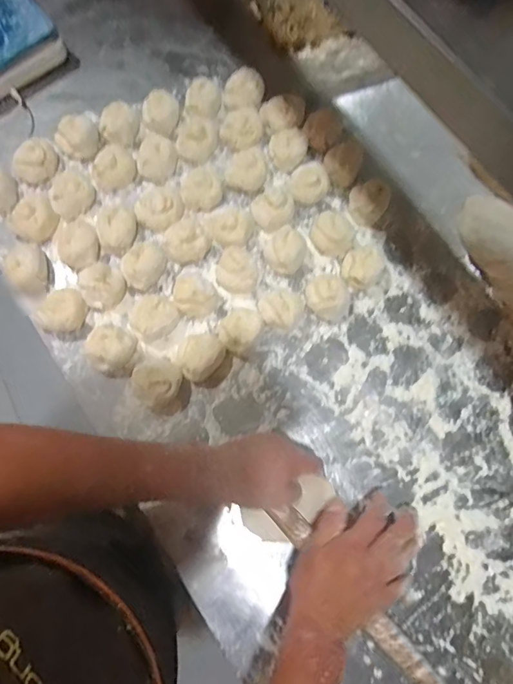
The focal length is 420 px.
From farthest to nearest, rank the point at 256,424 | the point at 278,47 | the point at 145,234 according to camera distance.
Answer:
the point at 278,47
the point at 145,234
the point at 256,424

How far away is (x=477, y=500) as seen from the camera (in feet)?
1.591

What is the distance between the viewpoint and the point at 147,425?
48.7 centimetres

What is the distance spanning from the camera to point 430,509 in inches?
18.97

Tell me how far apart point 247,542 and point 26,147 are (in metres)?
0.550

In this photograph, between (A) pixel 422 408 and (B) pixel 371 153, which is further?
(B) pixel 371 153

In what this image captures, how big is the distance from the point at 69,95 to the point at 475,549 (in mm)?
776

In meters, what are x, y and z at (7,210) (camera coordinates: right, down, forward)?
(-0.317, -0.167, 0.536)

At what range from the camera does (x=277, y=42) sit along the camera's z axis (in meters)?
0.608

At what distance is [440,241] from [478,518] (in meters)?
0.344

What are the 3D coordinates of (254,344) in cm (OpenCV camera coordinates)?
(-0.3, 0.4, 51.3)

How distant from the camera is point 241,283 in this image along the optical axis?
20.43 inches

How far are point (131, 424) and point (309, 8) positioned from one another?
1.901 ft

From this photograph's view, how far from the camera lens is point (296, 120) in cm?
55.9

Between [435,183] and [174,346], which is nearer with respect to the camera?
[174,346]

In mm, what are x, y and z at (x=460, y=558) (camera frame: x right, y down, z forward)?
(227, 242, 469)

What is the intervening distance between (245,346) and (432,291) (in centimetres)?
25.2

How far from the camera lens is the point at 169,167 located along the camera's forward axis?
0.552 metres

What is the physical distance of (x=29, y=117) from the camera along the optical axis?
0.565m

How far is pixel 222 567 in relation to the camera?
0.450 meters

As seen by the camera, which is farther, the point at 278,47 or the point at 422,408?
the point at 278,47

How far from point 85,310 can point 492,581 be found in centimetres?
56.2

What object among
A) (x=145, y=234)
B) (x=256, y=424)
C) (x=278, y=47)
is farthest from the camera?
(x=278, y=47)
